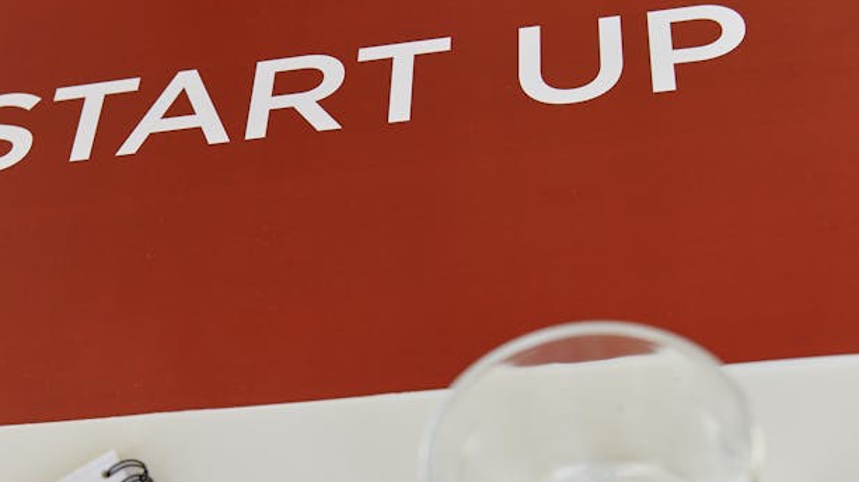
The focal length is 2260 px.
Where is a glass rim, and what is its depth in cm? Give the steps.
Pixel: (578, 332)
Edge pixels: (419, 451), (760, 436)
Apparent span = sqrt((760 - 419)^2 + (451 - 436)^2) = 341 px
True span ≈ 8.5 cm
Depth = focal length * true span / apparent span = 2260 * 8.5 / 341 = 56.3 cm
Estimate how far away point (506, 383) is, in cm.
57.8
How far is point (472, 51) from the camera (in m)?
0.739
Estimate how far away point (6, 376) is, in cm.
69.6
